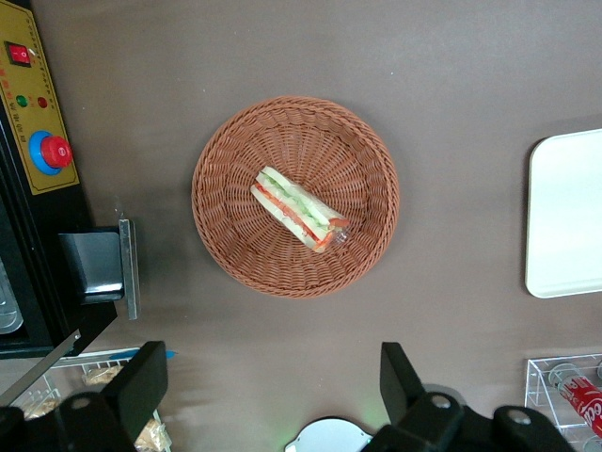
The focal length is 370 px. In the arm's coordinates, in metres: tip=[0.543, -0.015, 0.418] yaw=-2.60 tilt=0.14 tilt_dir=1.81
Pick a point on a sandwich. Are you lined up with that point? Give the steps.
Sandwich: pixel (299, 210)
Where the gripper would land: (303, 195)
Gap right in the image ~ -0.005 m
Gap up in the image ~ -0.018 m
Image right, in the arm's axes = (cos(yaw), sin(yaw)) = (cos(-2.60), sin(-2.60)) = (-0.857, -0.516)
Image up, in the arm's axes = (-sin(yaw), cos(yaw)) = (0.516, -0.857)
Move = gap right * image right + gap up * image up = -0.005 * (-0.857, -0.516) + (-0.018) * (0.516, -0.857) = (-0.005, 0.018) m
New position = tip + move = (0.543, -0.015) + (-0.005, 0.018) = (0.538, 0.003) m
Distance to move = sqrt((-0.005)**2 + 0.018**2) = 0.019 m
Lined up (within 0.02 m)? 0.019 < 0.02, so yes
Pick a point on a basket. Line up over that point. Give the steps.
Basket: pixel (329, 141)
Where the gripper would land: (303, 195)
Gap right in the image ~ 0.037 m
Gap up in the image ~ 0.067 m
Image right, in the arm's axes = (cos(yaw), sin(yaw)) = (cos(-2.60), sin(-2.60)) = (-0.857, -0.516)
Image up, in the arm's axes = (-sin(yaw), cos(yaw)) = (0.516, -0.857)
Move = gap right * image right + gap up * image up = 0.037 * (-0.857, -0.516) + 0.067 * (0.516, -0.857) = (0.003, -0.077) m
New position = tip + move = (0.543, -0.015) + (0.003, -0.077) = (0.546, -0.092) m
Distance to move = sqrt(0.003**2 + (-0.077)**2) = 0.077 m
Lined up already (within 0.02 m)? 0.077 >= 0.02, so no
